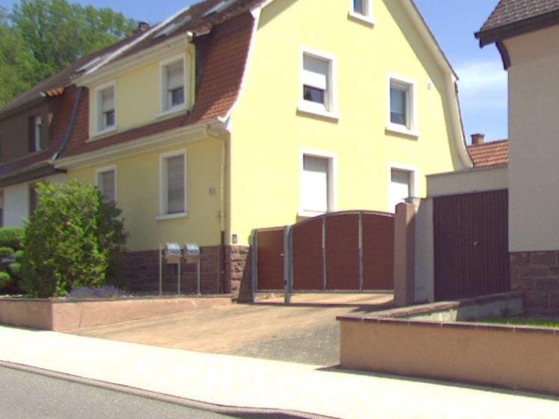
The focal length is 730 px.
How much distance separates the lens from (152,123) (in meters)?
20.4

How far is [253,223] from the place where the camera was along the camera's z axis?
17.9 metres

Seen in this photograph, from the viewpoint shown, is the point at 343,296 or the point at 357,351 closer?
the point at 357,351

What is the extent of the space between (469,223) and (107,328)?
292 inches

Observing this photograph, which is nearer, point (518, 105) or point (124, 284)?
point (518, 105)

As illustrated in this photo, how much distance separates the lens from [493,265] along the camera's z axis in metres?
12.3

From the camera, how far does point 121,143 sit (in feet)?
69.3

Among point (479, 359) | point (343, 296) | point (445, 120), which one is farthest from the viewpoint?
point (445, 120)

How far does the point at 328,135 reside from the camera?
1970cm

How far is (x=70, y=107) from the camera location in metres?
25.2

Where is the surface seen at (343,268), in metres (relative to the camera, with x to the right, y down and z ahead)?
(1.35, 1.19, 15.27)

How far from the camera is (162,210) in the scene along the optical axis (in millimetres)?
19938

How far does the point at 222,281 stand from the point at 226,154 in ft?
9.52

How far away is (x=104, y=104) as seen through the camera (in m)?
23.2

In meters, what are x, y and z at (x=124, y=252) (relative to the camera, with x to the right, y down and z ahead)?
(-3.95, 1.10, 20.06)

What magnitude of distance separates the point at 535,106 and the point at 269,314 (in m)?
6.90

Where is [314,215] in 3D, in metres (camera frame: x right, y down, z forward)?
(0.96, 0.16, 19.33)

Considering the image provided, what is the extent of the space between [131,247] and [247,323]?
775 cm

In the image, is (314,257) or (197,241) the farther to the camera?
(197,241)

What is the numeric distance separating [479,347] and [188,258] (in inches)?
413

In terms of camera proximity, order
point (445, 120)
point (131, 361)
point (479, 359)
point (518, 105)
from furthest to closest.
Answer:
point (445, 120), point (518, 105), point (131, 361), point (479, 359)

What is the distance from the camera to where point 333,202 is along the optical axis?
19.7 metres

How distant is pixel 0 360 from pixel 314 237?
6743 mm
